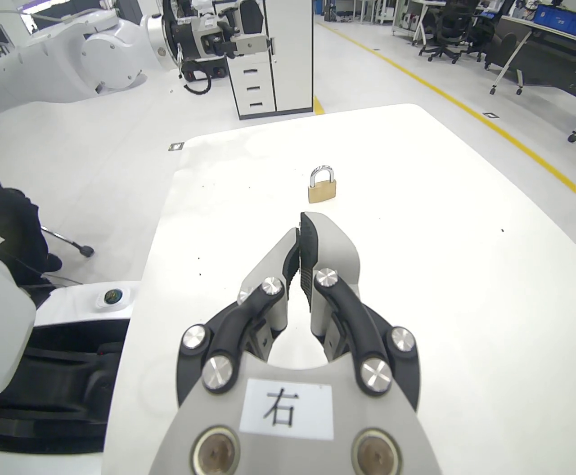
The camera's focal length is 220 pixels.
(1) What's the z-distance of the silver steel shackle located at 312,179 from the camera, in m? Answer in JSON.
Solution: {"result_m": 0.318}
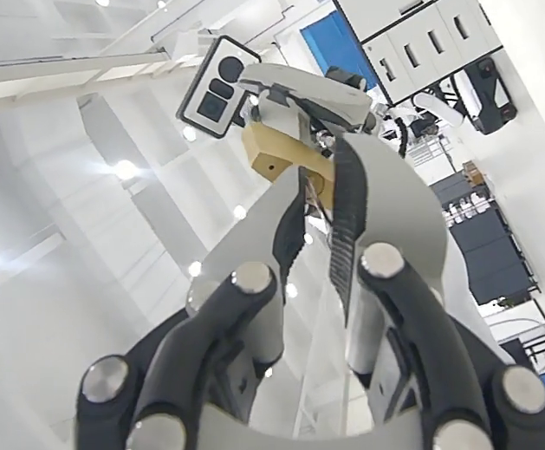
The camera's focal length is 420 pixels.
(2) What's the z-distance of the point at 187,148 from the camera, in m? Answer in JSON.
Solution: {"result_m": 5.071}
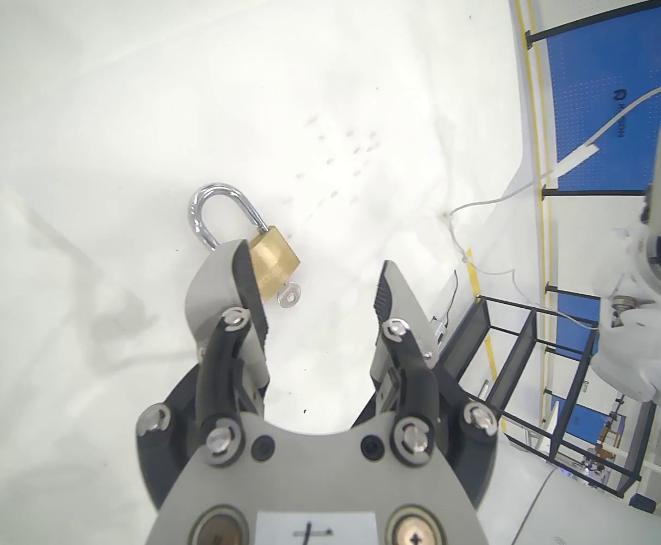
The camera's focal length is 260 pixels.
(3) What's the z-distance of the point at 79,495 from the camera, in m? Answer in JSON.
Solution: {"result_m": 0.135}
